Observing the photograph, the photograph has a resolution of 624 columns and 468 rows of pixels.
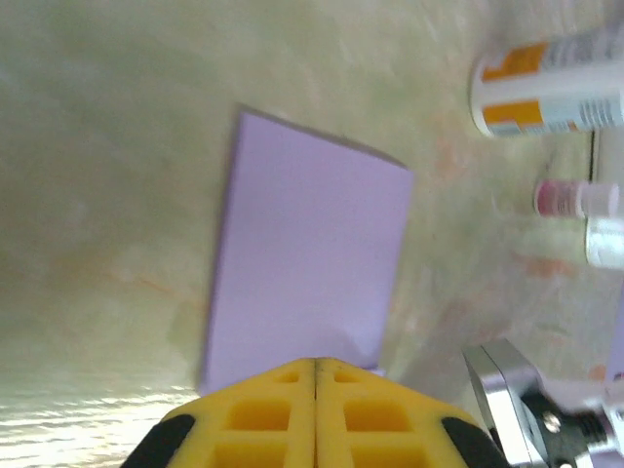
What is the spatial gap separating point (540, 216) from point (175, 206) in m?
0.31

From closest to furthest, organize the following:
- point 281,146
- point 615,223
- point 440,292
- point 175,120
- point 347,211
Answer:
point 175,120 → point 281,146 → point 347,211 → point 440,292 → point 615,223

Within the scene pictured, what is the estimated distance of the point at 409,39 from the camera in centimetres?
18.9

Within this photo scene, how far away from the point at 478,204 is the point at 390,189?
0.305 ft

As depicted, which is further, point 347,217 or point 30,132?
point 347,217

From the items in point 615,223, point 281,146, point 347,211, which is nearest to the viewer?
point 281,146

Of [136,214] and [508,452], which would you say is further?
[508,452]

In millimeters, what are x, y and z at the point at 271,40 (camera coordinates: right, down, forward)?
(-15, -71, 140)

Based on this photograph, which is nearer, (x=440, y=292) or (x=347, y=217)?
(x=347, y=217)

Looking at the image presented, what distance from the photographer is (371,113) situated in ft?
0.58

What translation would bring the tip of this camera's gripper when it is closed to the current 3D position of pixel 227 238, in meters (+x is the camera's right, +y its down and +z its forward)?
(-0.031, -0.028, 0.043)

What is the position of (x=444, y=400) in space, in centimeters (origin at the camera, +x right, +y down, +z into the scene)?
(8.8, 11.1, 25.4)

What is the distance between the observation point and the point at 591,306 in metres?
0.47

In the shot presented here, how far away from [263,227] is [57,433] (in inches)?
3.53

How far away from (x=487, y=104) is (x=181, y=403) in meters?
0.22

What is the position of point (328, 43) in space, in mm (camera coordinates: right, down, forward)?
(7, -78, 157)

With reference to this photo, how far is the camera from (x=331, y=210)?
169 mm

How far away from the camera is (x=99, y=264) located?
11.2 centimetres

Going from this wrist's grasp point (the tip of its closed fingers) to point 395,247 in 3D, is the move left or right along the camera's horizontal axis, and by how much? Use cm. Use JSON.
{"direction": "right", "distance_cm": 4.3}

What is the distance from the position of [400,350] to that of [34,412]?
0.17m

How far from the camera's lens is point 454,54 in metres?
0.21

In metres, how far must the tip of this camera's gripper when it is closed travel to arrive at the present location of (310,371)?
0.01

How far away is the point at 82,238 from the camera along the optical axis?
108mm

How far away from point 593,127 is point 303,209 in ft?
0.54

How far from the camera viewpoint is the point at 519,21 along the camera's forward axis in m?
0.26

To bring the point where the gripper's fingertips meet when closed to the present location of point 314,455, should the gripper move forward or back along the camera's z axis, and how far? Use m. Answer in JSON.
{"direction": "back", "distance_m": 0.039}

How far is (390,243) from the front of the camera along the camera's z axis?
198 millimetres
